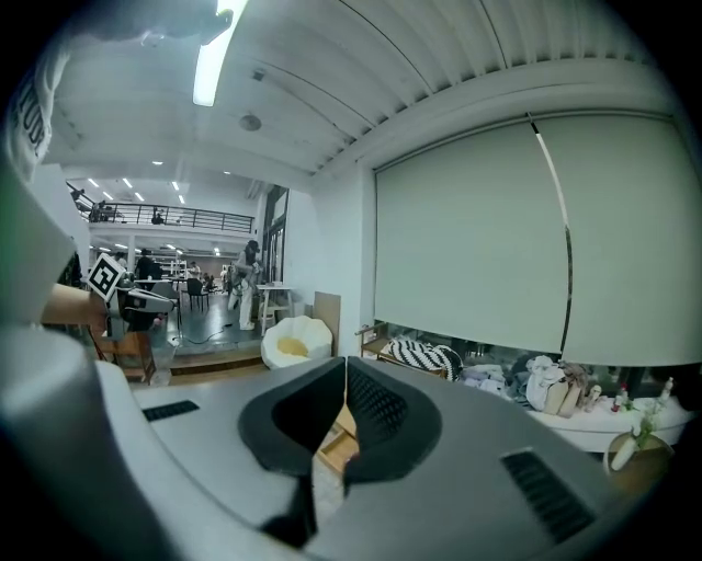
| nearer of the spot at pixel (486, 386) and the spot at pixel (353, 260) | The spot at pixel (486, 386). |
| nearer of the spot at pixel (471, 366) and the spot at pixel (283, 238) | The spot at pixel (471, 366). |
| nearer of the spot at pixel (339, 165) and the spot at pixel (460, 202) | The spot at pixel (460, 202). |
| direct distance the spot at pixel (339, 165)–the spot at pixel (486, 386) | 2.72 m. |
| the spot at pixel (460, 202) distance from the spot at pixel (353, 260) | 1.19 m. |
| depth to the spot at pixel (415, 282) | 1.51 m. |
